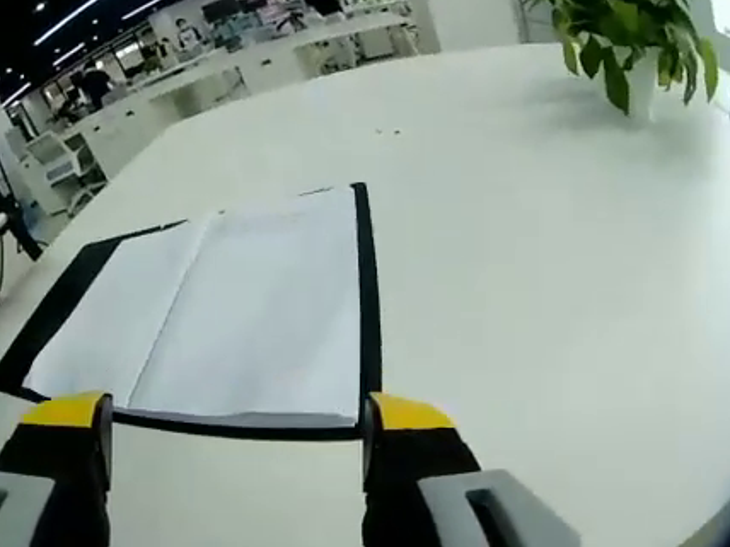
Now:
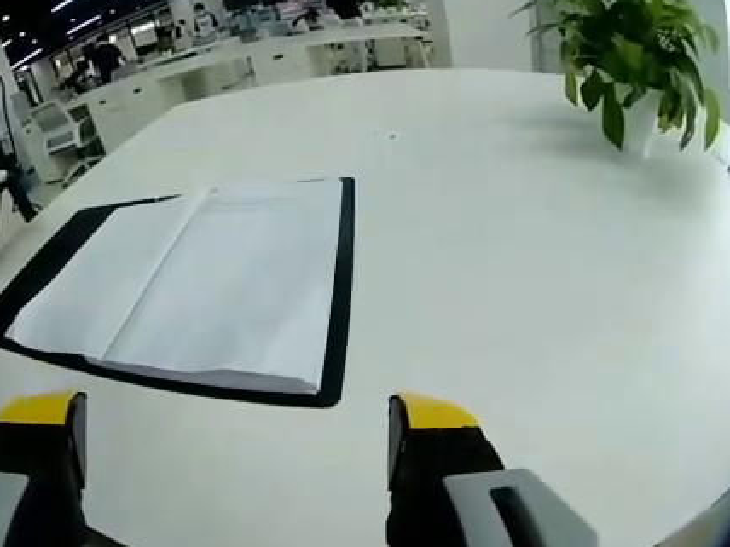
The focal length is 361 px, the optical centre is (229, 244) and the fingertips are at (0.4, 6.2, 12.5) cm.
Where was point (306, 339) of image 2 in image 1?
[338, 367]
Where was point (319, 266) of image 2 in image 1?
[342, 284]
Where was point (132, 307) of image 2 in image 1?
[150, 348]
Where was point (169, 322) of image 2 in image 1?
[192, 362]
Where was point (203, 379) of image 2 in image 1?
[233, 421]
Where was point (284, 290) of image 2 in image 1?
[310, 315]
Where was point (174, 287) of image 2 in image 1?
[194, 322]
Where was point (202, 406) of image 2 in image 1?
[235, 448]
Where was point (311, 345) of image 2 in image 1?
[344, 372]
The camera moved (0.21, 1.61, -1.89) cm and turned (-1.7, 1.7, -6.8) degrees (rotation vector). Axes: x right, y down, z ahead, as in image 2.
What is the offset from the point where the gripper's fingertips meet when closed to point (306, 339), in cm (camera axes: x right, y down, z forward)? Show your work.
In image 1: (338, 367)
Lens distortion: too large to triangulate
Estimated depth ≈ 25.3 cm
Right of the camera ≈ 5.6 cm
Down from the camera ≈ 7.0 cm
From the fingertips = (right, down, depth) - fingertips = (5.6, 7.0, 25.3) - (0.4, 6.2, 12.5) = (5.2, 0.8, 12.8) cm
Between the fingers? no
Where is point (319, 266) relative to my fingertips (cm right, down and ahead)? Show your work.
In image 1: (342, 284)
Lens distortion: too large to triangulate
Estimated depth ≈ 32.0 cm
Right of the camera ≈ 8.2 cm
Down from the camera ≈ 2.0 cm
From the fingertips = (right, down, depth) - fingertips = (8.2, 2.0, 32.0) - (0.4, 6.2, 12.5) = (7.8, -4.2, 19.5) cm
Between the fingers? no
